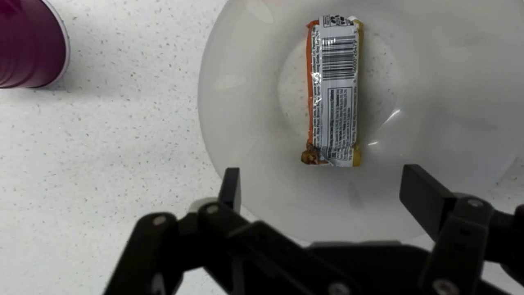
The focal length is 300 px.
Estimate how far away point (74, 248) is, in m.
0.351
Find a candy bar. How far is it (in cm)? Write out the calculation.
Pixel: (336, 90)
Edge pixels: (307, 89), (357, 91)
Span in the image = √((357 − 307)² + (91 − 89)²) = 50 px
Physical span ≈ 3.8 cm
Distance = focal length × physical span / span in the image = 300 × 3.8 / 50 = 22.8 cm
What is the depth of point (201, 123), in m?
0.190
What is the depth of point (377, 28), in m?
0.241
